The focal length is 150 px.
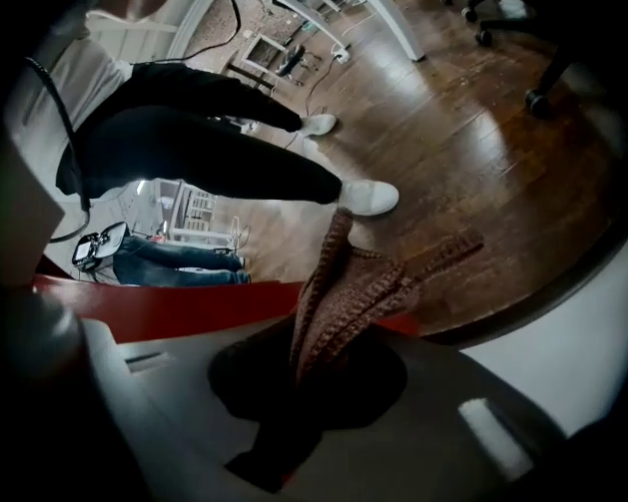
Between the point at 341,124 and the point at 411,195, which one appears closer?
the point at 411,195

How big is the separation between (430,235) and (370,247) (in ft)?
0.65

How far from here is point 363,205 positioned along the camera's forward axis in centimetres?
49.1

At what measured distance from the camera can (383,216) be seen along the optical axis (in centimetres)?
47.4

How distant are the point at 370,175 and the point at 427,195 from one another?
21.2 centimetres

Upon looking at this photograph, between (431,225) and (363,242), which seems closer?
(431,225)

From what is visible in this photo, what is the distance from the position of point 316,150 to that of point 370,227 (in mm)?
495

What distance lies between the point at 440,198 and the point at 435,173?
0.08 m

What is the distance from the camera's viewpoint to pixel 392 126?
1.353 ft

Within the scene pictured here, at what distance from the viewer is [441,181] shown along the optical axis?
0.34 metres

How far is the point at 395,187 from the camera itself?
43.7 centimetres

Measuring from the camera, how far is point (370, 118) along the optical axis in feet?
1.53

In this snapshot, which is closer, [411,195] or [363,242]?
[411,195]

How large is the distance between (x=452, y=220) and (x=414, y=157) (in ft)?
0.75

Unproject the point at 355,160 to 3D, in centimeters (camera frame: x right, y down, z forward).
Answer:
(16.7, -36.0, 53.2)

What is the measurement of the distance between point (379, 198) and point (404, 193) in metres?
0.08

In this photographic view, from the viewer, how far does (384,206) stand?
1.478 feet

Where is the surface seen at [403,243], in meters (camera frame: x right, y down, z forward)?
(0.282, -0.024, 0.433)

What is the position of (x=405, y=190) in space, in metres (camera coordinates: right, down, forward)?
(0.292, -0.193, 0.416)

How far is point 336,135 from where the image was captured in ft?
1.93

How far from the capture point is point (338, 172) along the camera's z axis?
59.0 centimetres
